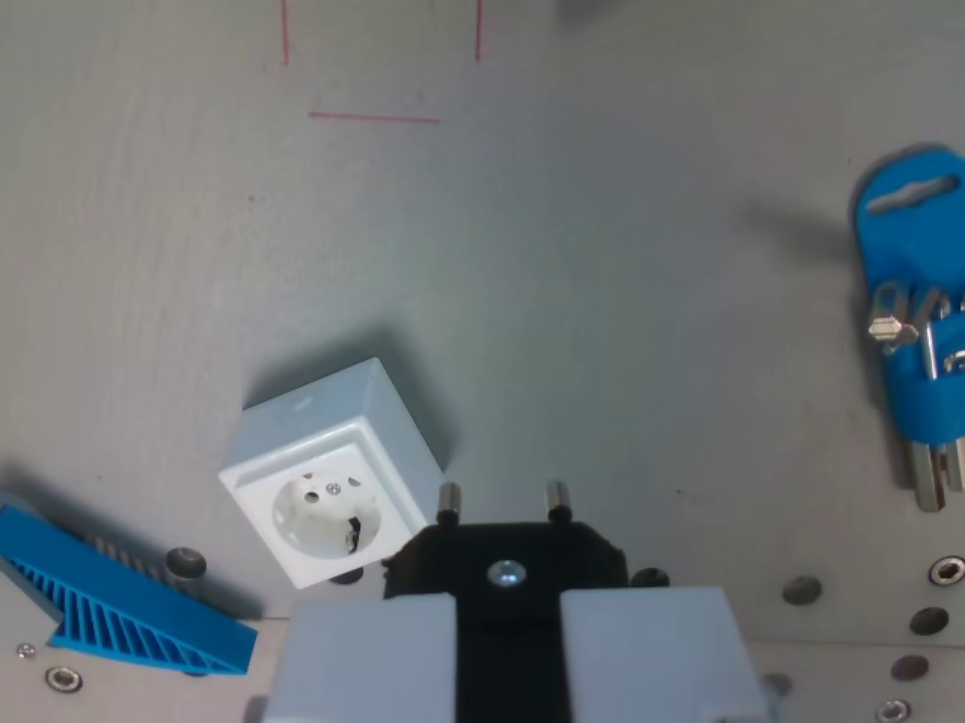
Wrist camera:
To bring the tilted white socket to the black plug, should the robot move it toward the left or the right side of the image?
right
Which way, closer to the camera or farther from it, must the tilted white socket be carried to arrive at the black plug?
closer
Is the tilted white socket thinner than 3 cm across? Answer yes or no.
no
